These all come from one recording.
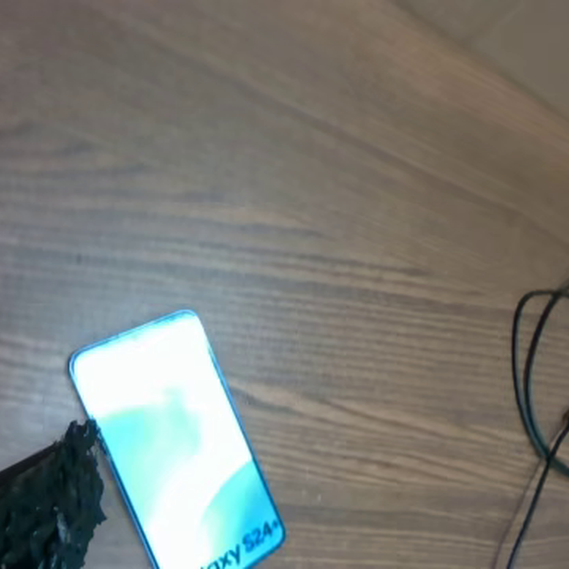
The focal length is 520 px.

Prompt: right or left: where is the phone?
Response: left

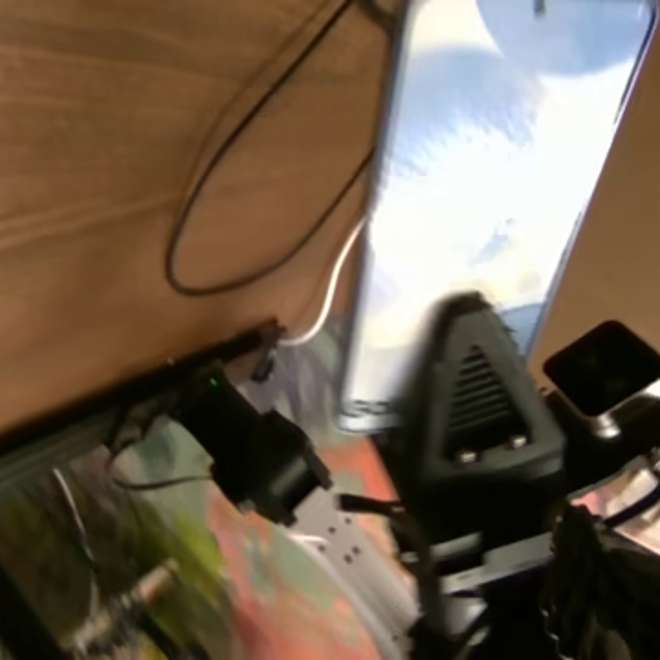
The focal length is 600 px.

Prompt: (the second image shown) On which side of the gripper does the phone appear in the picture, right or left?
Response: right

